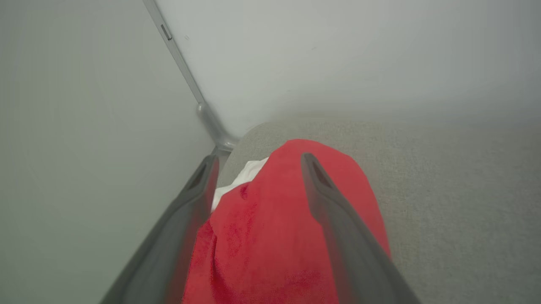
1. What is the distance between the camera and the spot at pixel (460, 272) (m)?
0.179
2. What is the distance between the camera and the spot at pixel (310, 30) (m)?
0.397
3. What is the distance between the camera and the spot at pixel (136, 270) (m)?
0.054
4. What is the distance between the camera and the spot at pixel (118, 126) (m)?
0.379
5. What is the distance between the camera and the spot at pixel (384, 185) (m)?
0.250
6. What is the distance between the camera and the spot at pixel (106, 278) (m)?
0.384
